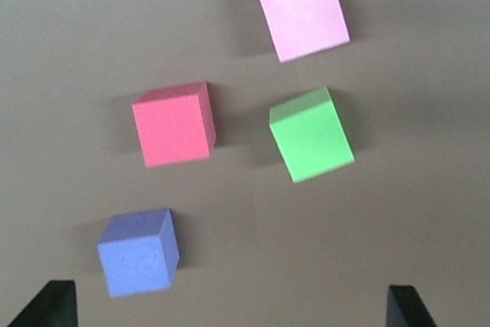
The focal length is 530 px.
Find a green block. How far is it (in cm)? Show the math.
Location: (305, 123)
Opposite edges: (279, 147), (341, 123)
Size in pixels = sqrt((341 - 279)^2 + (147 - 123)^2) = 66 px
Real size ≈ 6.0 cm
Depth = focal length * real size / size in pixels = 530 * 6.0 / 66 = 48.2 cm
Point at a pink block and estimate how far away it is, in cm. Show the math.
Location: (302, 10)
Opposite edges: (270, 28), (339, 7)
Size in pixels = sqrt((339 - 270)^2 + (28 - 7)^2) = 72 px
Real size ≈ 6.1 cm
Depth = focal length * real size / size in pixels = 530 * 6.1 / 72 = 44.9 cm
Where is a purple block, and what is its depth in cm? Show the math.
Location: (139, 252)
Opposite edges: (132, 214), (145, 292)
Size in pixels = sqrt((145 - 132)^2 + (292 - 214)^2) = 79 px
Real size ≈ 7.9 cm
Depth = focal length * real size / size in pixels = 530 * 7.9 / 79 = 53.0 cm
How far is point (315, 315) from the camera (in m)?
0.594
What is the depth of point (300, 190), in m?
0.555
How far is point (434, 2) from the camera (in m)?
0.505
